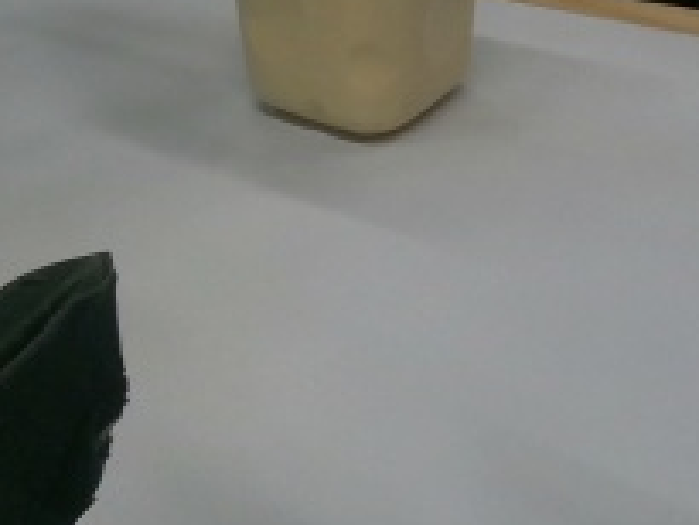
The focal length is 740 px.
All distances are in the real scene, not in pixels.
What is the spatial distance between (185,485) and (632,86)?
274 millimetres

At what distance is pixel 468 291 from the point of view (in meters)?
0.235

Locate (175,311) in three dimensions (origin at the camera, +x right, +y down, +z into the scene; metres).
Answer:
(-0.055, 0.015, 0.233)

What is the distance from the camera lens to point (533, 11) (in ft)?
1.401

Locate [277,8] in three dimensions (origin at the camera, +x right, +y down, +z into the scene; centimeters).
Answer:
(-2.8, -10.1, 29.3)

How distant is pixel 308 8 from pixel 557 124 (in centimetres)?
11.8

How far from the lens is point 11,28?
0.440 meters

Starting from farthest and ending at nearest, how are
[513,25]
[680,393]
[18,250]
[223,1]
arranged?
[223,1] → [513,25] → [18,250] → [680,393]

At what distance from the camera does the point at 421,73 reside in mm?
302

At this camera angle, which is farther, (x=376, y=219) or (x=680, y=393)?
(x=376, y=219)

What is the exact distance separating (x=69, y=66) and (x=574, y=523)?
1.113 feet

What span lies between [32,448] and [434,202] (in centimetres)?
21.6

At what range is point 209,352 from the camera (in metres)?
0.219

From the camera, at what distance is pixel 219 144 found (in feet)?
1.042

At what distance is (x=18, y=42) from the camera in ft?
1.387

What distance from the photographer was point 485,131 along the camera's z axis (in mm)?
317

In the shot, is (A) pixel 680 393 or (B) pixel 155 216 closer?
(A) pixel 680 393

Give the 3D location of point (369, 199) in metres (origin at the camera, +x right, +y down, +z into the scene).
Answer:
(0.008, -0.024, 0.280)

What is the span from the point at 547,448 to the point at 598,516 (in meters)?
0.021

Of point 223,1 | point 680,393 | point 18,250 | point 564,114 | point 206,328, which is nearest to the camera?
point 680,393

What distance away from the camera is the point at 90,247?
26.2 cm

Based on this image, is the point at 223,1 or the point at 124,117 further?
the point at 223,1

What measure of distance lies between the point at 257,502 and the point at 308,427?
2.5cm
